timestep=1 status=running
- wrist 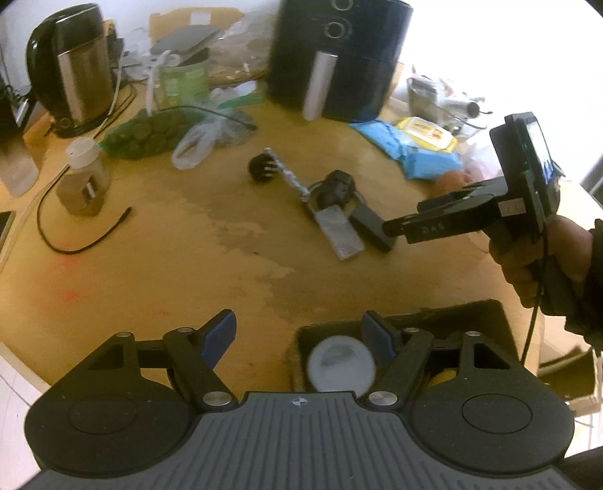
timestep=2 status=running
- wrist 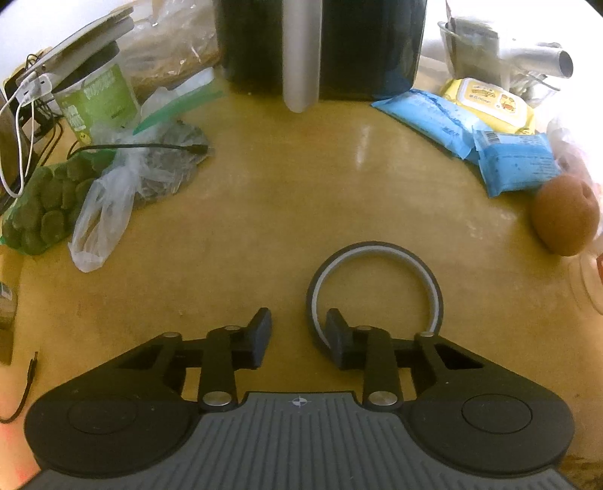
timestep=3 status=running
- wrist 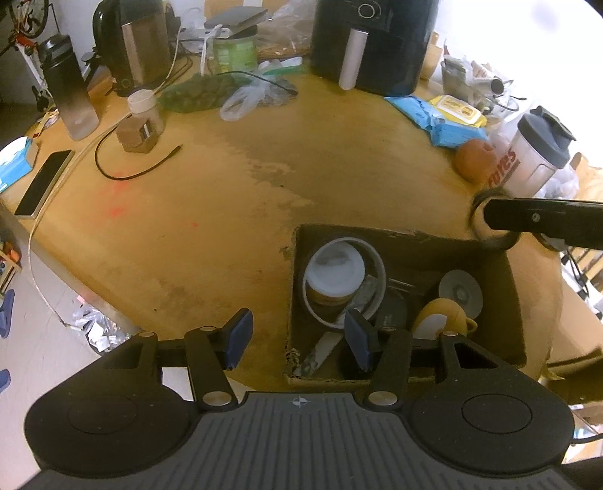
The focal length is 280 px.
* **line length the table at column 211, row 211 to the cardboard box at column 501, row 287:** 13.8 in
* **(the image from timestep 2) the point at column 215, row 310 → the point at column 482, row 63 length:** 16.5 in
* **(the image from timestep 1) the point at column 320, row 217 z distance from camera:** 13.4 in
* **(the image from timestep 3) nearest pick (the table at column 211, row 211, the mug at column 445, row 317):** the mug
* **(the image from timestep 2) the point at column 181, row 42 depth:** 12.8 in
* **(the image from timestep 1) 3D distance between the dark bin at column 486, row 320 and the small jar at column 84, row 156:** 20.8 in
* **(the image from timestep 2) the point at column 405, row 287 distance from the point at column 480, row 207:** 4.7 in
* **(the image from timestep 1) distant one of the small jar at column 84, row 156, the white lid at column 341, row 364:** the small jar
